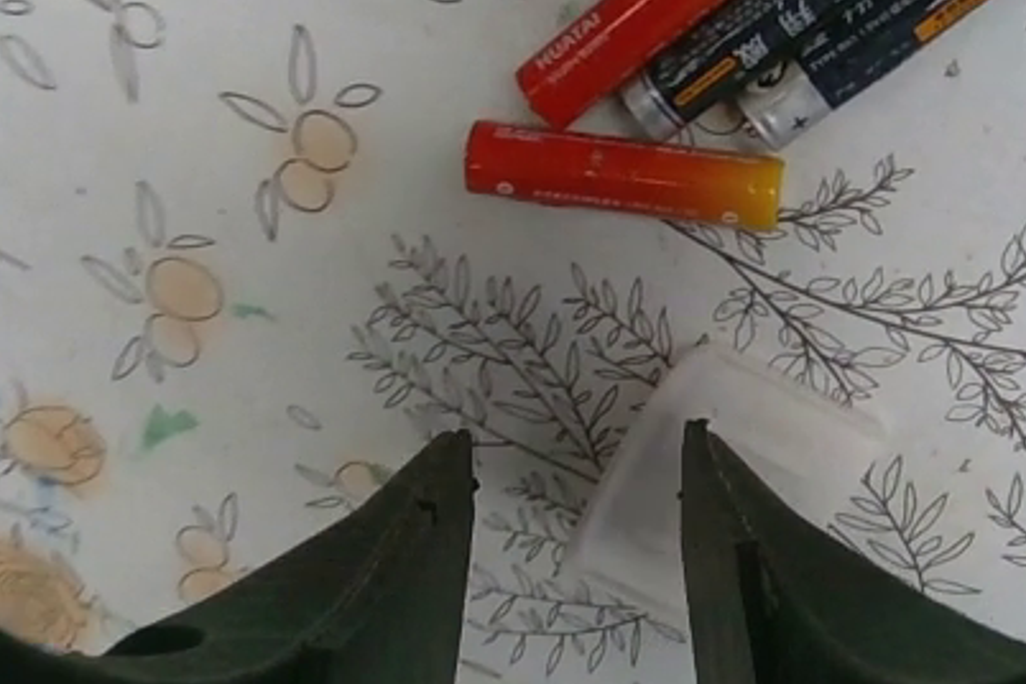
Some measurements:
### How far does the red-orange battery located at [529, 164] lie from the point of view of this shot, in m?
The red-orange battery located at [529, 164] appears at a camera distance of 0.14 meters.

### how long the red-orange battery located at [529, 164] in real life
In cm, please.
The estimated length of the red-orange battery located at [529, 164] is 4 centimeters.

